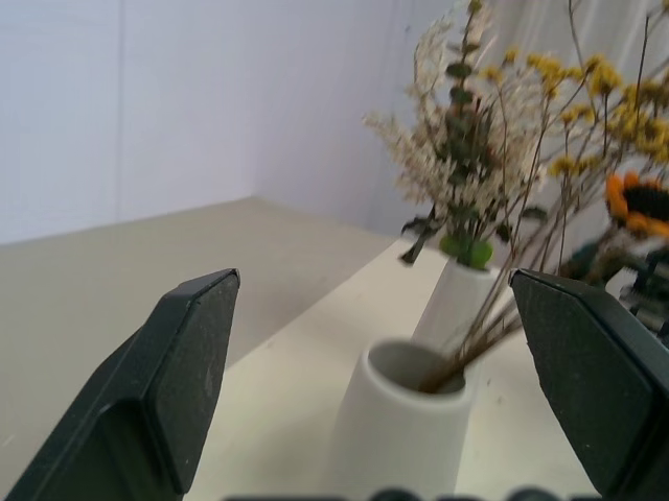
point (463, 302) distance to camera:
0.337 meters
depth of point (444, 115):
0.306 meters
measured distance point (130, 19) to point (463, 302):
0.632 meters
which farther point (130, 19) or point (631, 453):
point (130, 19)
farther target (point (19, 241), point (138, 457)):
point (19, 241)
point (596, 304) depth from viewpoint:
0.076 meters
